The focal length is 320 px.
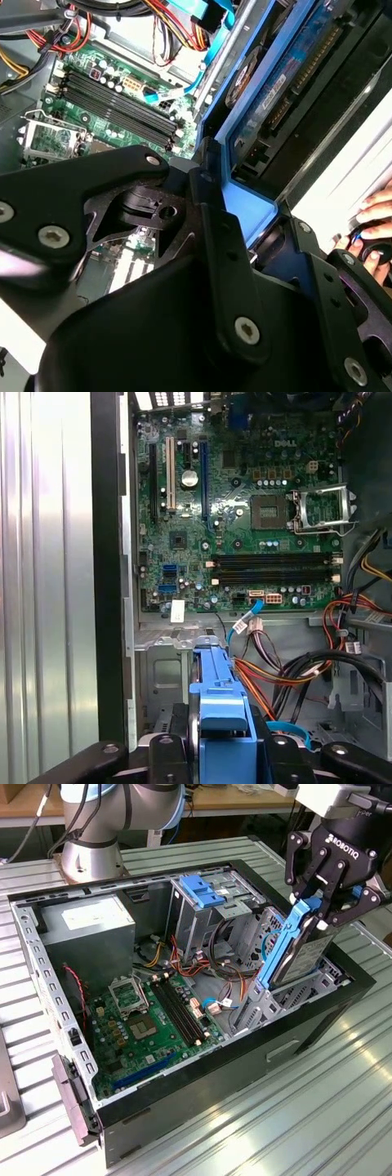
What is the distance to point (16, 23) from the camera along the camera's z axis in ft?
0.805

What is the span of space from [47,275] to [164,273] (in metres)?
0.026

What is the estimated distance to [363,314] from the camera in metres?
0.102

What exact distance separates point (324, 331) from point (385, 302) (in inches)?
1.65

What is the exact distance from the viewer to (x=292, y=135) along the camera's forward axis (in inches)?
5.13

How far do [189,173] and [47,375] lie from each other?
0.080 m

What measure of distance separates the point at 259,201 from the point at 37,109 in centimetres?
32.2

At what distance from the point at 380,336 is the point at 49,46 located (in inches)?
13.48

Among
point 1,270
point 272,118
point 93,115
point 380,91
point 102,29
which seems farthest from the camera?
point 93,115

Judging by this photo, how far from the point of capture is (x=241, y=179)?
141mm

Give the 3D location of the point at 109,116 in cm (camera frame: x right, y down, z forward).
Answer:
(-10.0, -9.2, 37.7)

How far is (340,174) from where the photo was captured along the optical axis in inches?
16.82

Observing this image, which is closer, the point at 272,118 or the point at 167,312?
the point at 167,312

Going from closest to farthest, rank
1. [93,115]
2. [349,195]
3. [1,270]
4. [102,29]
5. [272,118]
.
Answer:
[1,270]
[272,118]
[102,29]
[93,115]
[349,195]

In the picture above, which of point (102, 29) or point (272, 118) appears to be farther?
point (102, 29)

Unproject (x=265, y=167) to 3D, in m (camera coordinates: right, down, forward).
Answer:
(0.030, -0.012, 0.137)

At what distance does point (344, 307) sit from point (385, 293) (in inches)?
1.30

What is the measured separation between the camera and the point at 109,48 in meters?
0.349

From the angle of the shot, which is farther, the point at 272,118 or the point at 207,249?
the point at 272,118

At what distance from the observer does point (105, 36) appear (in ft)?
1.132

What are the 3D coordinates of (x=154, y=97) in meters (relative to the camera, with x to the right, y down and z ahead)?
(-0.040, -0.097, 0.319)

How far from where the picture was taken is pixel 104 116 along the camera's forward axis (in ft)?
1.239

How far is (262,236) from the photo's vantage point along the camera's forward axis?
0.135 m
